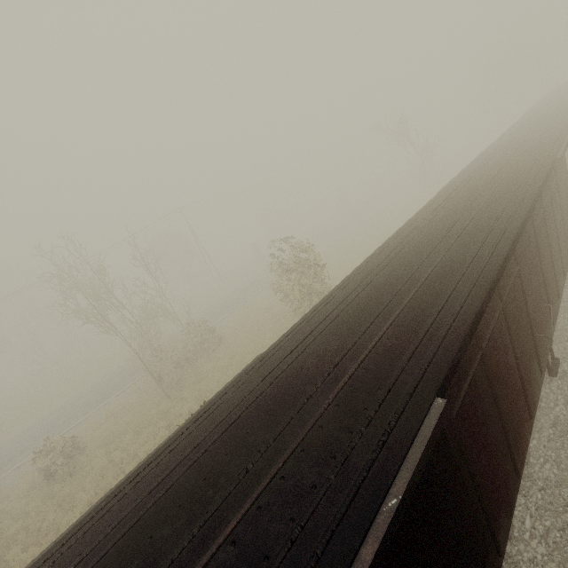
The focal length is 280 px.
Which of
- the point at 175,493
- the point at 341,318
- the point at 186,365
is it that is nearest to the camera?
the point at 175,493

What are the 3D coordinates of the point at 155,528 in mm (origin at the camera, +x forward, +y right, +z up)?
(2984, -1348, -2569)

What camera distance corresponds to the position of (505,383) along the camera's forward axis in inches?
193

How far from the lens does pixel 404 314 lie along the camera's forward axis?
4609 mm

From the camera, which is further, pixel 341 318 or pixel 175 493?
pixel 341 318

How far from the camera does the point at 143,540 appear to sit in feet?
9.61

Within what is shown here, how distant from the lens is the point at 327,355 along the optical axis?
4402 mm

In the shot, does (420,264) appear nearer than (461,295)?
No

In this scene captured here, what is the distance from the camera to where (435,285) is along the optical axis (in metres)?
5.03

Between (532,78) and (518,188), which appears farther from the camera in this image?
(532,78)

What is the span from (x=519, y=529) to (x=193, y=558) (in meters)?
6.48

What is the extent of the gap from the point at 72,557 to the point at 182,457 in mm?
1433

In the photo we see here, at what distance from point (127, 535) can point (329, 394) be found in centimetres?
270

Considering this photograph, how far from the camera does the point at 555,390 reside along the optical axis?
7496 mm

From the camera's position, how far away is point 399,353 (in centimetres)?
391

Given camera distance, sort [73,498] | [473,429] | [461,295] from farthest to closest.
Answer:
[73,498] → [461,295] → [473,429]

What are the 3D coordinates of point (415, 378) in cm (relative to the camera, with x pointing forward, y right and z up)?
(346, 161, -115)

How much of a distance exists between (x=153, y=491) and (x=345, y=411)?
259 centimetres

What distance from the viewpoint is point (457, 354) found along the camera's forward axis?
143 inches

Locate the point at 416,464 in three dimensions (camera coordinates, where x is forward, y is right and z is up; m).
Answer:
(2.67, 1.25, -1.70)
